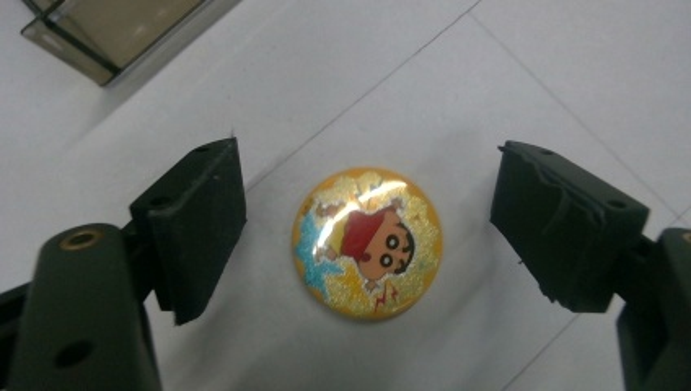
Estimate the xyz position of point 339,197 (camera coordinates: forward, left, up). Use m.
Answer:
(0.105, 0.001, -0.001)

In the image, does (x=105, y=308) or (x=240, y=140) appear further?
(x=240, y=140)

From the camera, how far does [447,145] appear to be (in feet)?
0.369

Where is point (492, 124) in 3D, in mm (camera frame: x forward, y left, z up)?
(114, -48, 23)

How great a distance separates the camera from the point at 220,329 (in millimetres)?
104

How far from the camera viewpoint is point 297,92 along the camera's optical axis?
0.116 meters

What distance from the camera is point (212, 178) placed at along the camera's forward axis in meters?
0.081

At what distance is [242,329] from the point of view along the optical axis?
10.4 cm

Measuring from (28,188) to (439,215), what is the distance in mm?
130

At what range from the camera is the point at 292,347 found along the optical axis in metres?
0.103

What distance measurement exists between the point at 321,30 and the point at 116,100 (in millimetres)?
72

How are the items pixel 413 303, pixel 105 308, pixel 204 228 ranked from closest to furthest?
1. pixel 105 308
2. pixel 204 228
3. pixel 413 303

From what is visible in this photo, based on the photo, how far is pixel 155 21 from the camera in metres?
0.112

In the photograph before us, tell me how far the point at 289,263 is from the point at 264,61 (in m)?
0.067

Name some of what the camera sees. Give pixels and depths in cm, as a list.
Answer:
- round yellow badge [369,241]: 10.2 cm

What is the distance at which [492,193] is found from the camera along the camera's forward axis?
0.110 m

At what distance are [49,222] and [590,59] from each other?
18.3 centimetres

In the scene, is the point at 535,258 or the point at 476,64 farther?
the point at 476,64
